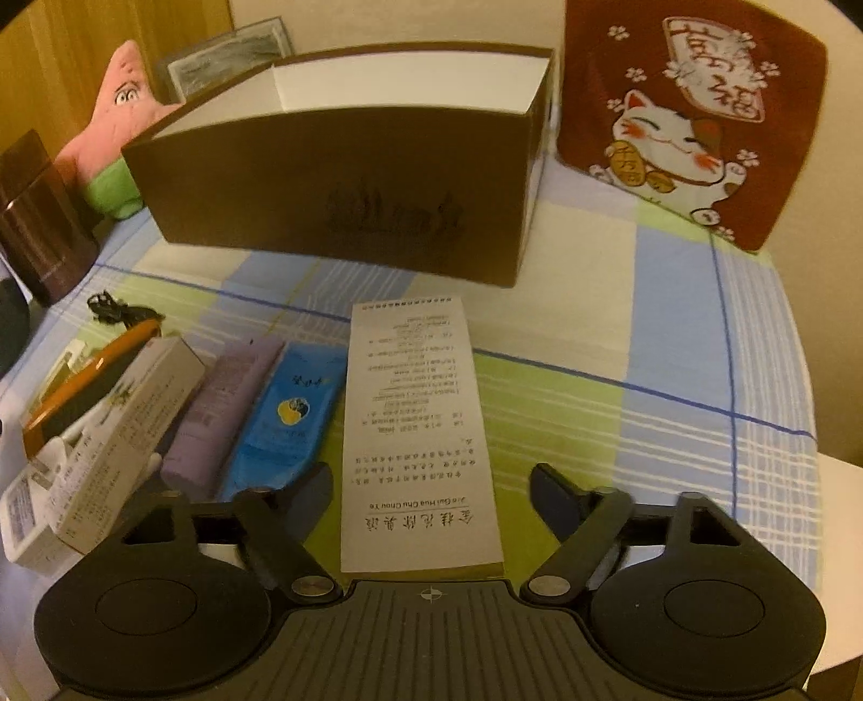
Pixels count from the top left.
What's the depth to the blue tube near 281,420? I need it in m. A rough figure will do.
0.20
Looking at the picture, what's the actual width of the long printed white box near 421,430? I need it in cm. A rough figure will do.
6
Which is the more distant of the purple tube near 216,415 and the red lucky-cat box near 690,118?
red lucky-cat box
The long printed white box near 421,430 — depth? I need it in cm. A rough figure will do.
16
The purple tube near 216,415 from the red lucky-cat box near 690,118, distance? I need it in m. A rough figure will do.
0.40
